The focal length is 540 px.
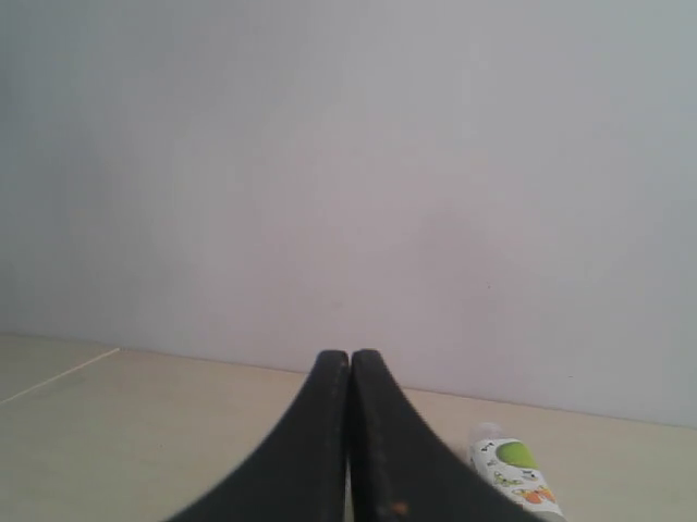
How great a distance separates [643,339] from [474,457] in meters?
0.256

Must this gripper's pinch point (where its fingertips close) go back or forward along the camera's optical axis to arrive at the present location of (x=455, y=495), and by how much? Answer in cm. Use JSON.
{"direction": "back", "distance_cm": 5.4}

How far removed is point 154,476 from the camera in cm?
63.9

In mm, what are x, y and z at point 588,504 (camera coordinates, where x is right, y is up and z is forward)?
(235, -256, 526)

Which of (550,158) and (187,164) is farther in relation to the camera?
(187,164)

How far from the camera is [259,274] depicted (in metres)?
0.840

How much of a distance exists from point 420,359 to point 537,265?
0.218 m

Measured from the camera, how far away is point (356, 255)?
0.764 metres

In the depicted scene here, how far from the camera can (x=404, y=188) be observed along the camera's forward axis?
0.708m

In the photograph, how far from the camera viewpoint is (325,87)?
28.12 inches

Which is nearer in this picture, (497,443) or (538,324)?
(497,443)

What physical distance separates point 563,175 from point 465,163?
0.114m

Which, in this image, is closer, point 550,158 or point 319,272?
point 550,158

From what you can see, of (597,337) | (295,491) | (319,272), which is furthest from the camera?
(319,272)

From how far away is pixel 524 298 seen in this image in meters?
0.685

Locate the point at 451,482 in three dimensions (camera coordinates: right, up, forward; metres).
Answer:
(0.013, -0.031, 0.069)

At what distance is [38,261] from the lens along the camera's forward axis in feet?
3.423

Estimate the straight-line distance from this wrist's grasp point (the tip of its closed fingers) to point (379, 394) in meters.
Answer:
0.026

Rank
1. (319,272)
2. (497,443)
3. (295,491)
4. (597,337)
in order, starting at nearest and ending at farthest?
(295,491), (497,443), (597,337), (319,272)

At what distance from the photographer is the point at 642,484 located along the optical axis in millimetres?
546

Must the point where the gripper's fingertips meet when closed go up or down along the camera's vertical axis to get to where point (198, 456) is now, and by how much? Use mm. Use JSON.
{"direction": "down", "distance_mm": 236}

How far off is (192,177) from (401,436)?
80.3 centimetres

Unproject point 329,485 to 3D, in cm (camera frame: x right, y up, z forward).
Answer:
(-0.2, -3.1, 6.9)

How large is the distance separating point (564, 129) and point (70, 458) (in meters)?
0.732

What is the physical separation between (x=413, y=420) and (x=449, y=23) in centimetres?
62.5

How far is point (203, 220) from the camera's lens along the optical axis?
33.52 inches

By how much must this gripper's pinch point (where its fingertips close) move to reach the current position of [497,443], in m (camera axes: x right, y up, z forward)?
(0.150, -0.169, 0.418)
